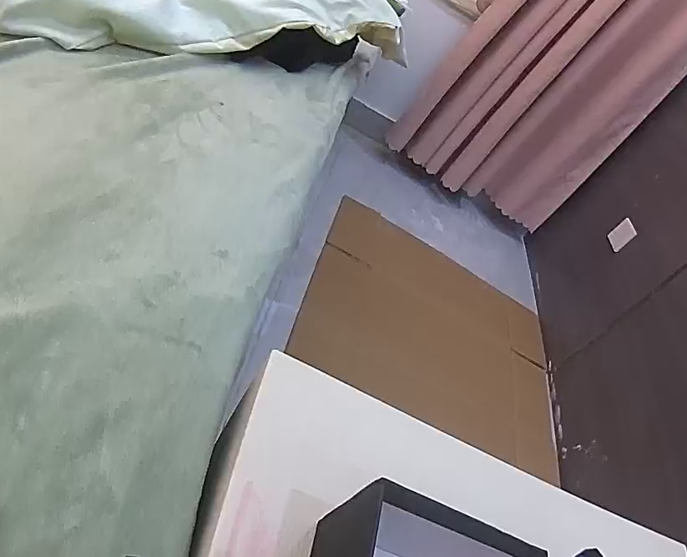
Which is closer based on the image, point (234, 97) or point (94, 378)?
point (94, 378)

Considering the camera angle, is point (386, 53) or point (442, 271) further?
point (442, 271)

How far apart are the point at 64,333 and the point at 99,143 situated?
0.187 meters

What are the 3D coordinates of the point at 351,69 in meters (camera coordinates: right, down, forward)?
(0.009, -0.340, 0.779)

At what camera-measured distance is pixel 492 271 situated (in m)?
1.544

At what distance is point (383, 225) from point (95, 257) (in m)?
1.150

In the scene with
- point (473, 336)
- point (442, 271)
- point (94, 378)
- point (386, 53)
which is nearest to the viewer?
point (94, 378)

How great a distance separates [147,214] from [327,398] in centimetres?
17.4

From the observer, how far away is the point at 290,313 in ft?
3.275

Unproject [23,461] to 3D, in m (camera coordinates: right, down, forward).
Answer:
(-0.144, 0.072, 0.186)

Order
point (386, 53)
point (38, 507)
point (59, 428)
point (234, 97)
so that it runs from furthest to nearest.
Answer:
point (386, 53)
point (234, 97)
point (59, 428)
point (38, 507)

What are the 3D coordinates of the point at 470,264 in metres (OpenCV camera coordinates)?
(0.372, -0.049, 1.495)

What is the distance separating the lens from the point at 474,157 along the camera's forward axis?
1.598 metres

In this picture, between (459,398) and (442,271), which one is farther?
(442,271)

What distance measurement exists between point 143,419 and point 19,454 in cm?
6.6

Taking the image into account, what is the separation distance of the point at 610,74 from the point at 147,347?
159.9 cm

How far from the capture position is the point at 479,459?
0.324 m

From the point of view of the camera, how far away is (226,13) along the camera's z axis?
546 mm

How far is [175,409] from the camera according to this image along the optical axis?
9.71 inches

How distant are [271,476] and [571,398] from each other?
1132 mm

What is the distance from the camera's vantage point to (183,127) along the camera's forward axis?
431mm

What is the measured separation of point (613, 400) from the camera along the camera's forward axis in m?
1.041

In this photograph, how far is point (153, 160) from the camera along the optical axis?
377mm
